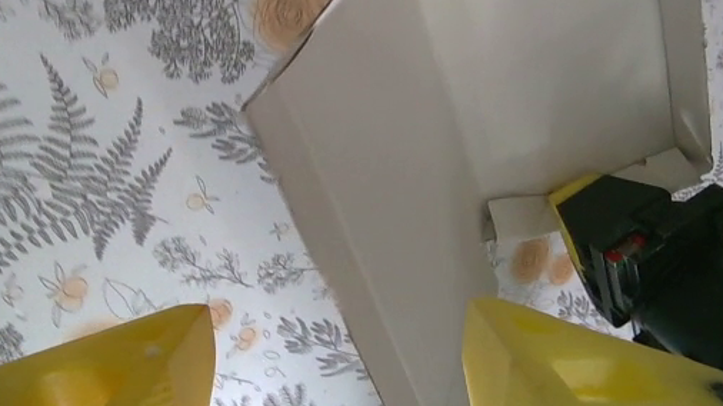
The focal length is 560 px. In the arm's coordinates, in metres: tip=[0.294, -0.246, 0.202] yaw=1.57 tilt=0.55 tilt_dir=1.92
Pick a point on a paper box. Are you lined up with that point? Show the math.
Paper box: pixel (539, 37)
Spot straight below the gripper: (130, 107)
Gap right in the image ~ 0.207 m
Gap up in the image ~ 0.021 m
Image right, in the arm's axes = (cos(yaw), sin(yaw)) = (cos(1.57), sin(1.57)) = (0.001, 1.000)
Image up, in the arm's axes = (-sin(yaw), cos(yaw)) = (-1.000, 0.001)
Move = gap right * image right + gap up * image up = 0.207 * (0.001, 1.000) + 0.021 * (-1.000, 0.001) = (-0.021, 0.207) m
New position = tip + move = (0.294, -0.246) + (-0.021, 0.207) = (0.273, -0.039) m
Distance to move = sqrt((-0.021)**2 + 0.207**2) = 0.208 m
Lined up (within 0.02 m)? 0.208 >= 0.02, so no
